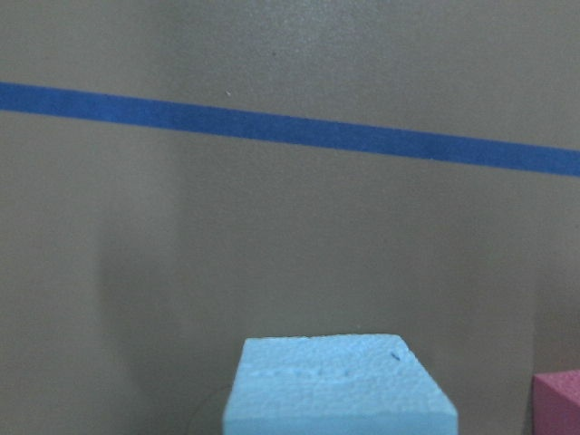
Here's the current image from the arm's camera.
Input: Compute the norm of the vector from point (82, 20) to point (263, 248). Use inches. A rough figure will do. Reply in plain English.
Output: Point (82, 20) and point (263, 248) sit about 4 inches from each other.
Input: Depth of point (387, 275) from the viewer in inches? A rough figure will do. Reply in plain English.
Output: From the lens, point (387, 275) is about 6 inches away.
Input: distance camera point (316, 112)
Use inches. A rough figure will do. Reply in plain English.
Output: The distance from the camera to point (316, 112) is 6 inches.
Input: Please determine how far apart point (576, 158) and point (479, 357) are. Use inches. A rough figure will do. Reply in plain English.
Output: Measured in 3D, the distance from point (576, 158) to point (479, 357) is 3 inches.
